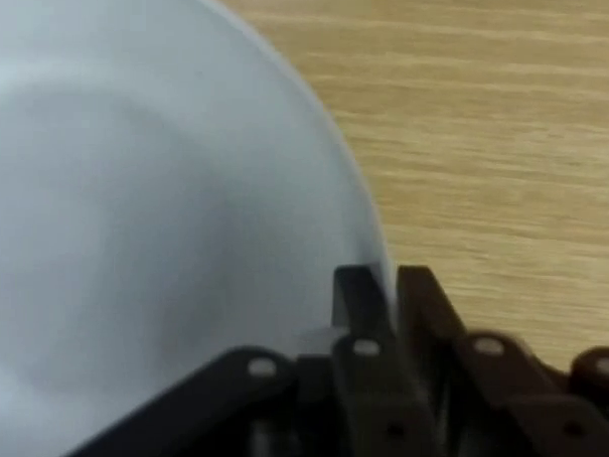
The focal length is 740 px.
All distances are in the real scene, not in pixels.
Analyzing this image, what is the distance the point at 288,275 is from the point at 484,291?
63 millimetres

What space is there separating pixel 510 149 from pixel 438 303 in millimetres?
78

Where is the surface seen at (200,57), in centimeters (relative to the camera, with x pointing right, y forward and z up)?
(-2.6, 18.1, 4.2)

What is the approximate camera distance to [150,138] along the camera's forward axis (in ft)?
0.665

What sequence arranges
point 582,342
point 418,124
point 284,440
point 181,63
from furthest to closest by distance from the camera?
point 582,342 > point 418,124 > point 181,63 > point 284,440

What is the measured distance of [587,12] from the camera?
202mm

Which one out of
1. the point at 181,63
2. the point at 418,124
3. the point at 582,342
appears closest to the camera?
the point at 181,63

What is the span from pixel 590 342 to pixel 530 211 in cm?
4.6

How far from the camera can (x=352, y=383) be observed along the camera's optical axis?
0.116m

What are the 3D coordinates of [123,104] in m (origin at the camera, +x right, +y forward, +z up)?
(-0.050, 0.199, 0.034)

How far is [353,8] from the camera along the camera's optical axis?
0.200 metres

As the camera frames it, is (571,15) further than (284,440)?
Yes

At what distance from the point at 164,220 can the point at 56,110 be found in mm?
43

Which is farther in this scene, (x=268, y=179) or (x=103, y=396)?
(x=103, y=396)

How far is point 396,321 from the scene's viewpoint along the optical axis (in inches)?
6.34

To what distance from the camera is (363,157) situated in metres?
0.212

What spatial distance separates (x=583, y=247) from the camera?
221 millimetres

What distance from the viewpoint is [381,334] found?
0.135 meters

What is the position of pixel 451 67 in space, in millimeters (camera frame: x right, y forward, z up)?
(40, 205, 44)

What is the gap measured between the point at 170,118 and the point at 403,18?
0.223ft

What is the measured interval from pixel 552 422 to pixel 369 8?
131 millimetres

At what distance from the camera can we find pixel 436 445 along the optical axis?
96 millimetres
